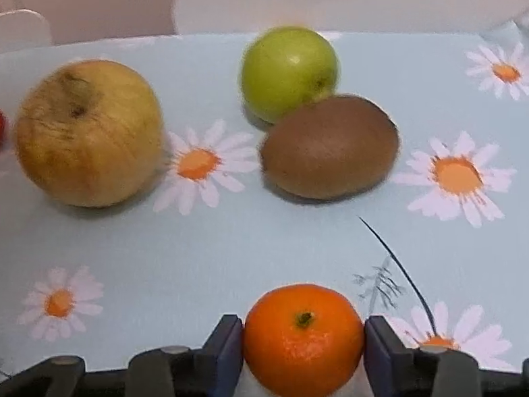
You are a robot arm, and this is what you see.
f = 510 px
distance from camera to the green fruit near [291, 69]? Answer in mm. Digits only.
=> 247
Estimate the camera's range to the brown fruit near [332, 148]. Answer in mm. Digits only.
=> 224
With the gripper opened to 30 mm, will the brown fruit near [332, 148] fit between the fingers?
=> No.
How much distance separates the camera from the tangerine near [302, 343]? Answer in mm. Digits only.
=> 133
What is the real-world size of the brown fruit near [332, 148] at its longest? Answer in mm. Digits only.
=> 65
